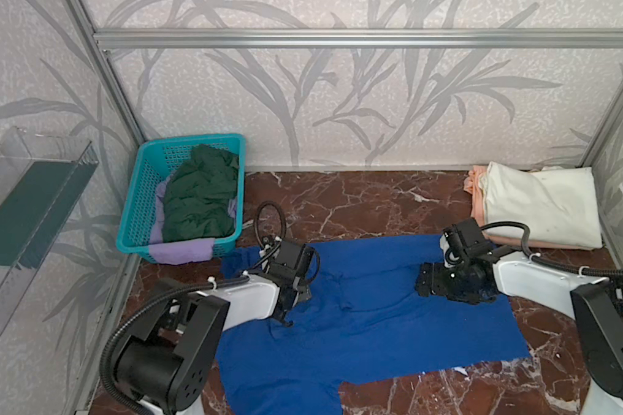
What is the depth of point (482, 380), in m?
0.878
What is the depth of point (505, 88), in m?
1.100
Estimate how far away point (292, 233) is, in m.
1.109
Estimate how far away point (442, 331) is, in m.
0.939
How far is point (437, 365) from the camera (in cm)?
89.0
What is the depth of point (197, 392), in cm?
51.8
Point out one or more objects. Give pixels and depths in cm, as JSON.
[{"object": "dark green t shirt", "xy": [199, 195], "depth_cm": 108.7}, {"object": "horizontal aluminium frame bar", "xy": [607, 38], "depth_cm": 96.6}, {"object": "purple t shirt", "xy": [176, 252], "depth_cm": 94.3}, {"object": "teal plastic laundry basket", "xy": [154, 159], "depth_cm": 117.7}]
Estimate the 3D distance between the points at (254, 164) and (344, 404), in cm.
70.7
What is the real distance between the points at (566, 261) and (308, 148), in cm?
70.8
